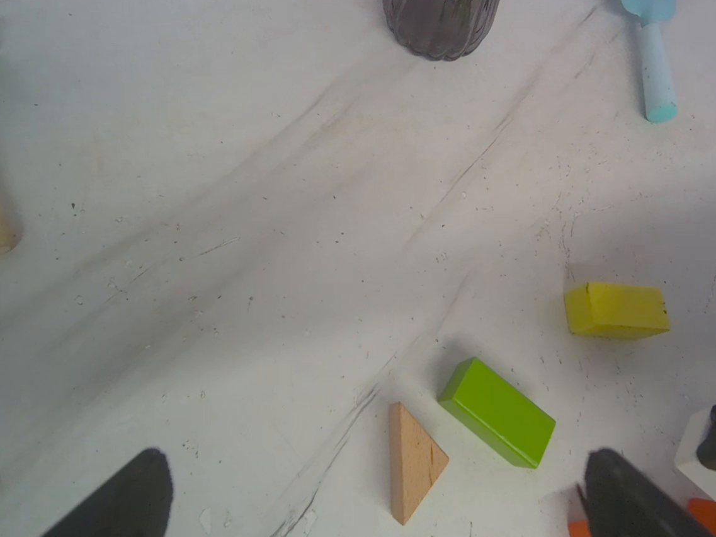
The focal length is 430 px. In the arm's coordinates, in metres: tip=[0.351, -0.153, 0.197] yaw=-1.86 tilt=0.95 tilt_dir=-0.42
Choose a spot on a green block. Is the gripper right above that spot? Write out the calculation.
Green block: pixel (478, 398)
Spot straight below the gripper: (327, 469)
Gap right in the picture ~ 0.086 m
Gap up in the picture ~ 0.035 m
Picture right, in the arm's axes = (cos(yaw), sin(yaw)) = (cos(-1.86), sin(-1.86)) = (-0.285, -0.958)
Picture up, in the arm's axes = (-sin(yaw), cos(yaw)) = (0.958, -0.285)
Move = gap right * picture right + gap up * picture up = 0.086 * (-0.285, -0.958) + 0.035 * (0.958, -0.285) = (0.009, -0.092) m
New position = tip + move = (0.351, -0.153) + (0.009, -0.092) = (0.360, -0.245) m
Distance to move = sqrt(0.009**2 + (-0.092)**2) = 0.092 m
Lined up (within 0.02 m)? 0.092 >= 0.02, so no
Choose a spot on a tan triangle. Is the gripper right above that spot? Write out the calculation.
Tan triangle: pixel (420, 461)
Spot straight below the gripper: (327, 469)
Gap right in the picture ~ 0.049 m
Gap up in the picture ~ 0.004 m
Picture right, in the arm's axes = (cos(yaw), sin(yaw)) = (cos(-1.86), sin(-1.86)) = (-0.285, -0.958)
Picture up, in the arm's axes = (-sin(yaw), cos(yaw)) = (0.958, -0.285)
Move = gap right * picture right + gap up * picture up = 0.049 * (-0.285, -0.958) + 0.004 * (0.958, -0.285) = (-0.010, -0.048) m
New position = tip + move = (0.351, -0.153) + (-0.010, -0.048) = (0.341, -0.201) m
Distance to move = sqrt((-0.010)**2 + (-0.048)**2) = 0.049 m
Lined up (within 0.02 m)? 0.049 >= 0.02, so no
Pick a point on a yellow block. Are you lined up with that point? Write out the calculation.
Yellow block: pixel (609, 311)
Spot straight below the gripper: (327, 469)
Gap right in the picture ~ 0.187 m
Gap up in the picture ~ 0.090 m
Picture right, in the arm's axes = (cos(yaw), sin(yaw)) = (cos(-1.86), sin(-1.86)) = (-0.285, -0.958)
Picture up, in the arm's axes = (-sin(yaw), cos(yaw)) = (0.958, -0.285)
Move = gap right * picture right + gap up * picture up = 0.187 * (-0.285, -0.958) + 0.090 * (0.958, -0.285) = (0.033, -0.205) m
New position = tip + move = (0.351, -0.153) + (0.033, -0.205) = (0.384, -0.358) m
Distance to move = sqrt(0.033**2 + (-0.205)**2) = 0.208 m
Lined up (within 0.02 m)? 0.208 >= 0.02, so no
